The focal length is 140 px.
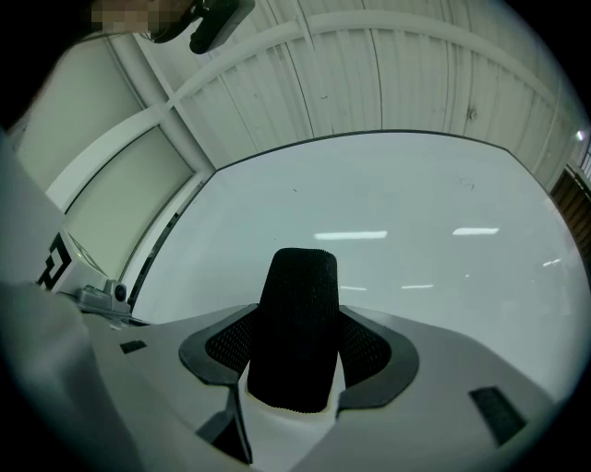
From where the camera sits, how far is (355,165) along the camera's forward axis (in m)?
0.243

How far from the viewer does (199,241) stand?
25.1 cm

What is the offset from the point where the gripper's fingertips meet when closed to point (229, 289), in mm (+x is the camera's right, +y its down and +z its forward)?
(-79, 17, 57)

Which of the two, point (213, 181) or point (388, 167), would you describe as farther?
point (213, 181)

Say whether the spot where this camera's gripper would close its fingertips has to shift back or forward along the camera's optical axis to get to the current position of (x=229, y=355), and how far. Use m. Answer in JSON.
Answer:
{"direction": "back", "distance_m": 0.045}

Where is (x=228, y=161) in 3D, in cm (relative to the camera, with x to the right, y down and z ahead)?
(-84.1, -91.8, 151.0)

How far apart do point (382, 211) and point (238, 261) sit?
206 millimetres

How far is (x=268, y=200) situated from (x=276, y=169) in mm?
122

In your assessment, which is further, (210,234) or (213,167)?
(213,167)

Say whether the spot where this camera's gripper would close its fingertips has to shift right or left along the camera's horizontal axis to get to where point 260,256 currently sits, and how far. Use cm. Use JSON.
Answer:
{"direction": "left", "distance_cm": 4.0}

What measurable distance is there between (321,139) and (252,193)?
0.278 m

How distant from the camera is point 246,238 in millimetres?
210

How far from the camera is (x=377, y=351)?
53 mm

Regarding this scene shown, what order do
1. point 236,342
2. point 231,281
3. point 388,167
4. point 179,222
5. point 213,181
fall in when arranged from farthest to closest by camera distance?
point 213,181 → point 179,222 → point 388,167 → point 231,281 → point 236,342

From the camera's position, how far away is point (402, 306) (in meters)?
0.097

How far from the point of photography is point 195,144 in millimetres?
1057

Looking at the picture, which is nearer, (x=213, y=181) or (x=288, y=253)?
(x=288, y=253)

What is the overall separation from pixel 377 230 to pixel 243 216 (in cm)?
21.9

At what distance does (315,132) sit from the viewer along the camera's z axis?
1.339 meters

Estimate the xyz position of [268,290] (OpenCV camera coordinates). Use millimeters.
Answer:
(-22, 42, 101)

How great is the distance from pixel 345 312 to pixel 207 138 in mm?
1814

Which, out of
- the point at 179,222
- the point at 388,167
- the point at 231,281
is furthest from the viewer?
the point at 179,222

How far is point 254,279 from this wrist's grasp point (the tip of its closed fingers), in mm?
70

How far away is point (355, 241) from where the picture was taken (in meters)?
0.151

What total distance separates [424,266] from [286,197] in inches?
8.61

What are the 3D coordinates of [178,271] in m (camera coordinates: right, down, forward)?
(-0.230, 0.070, 0.220)

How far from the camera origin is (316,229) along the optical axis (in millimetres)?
179
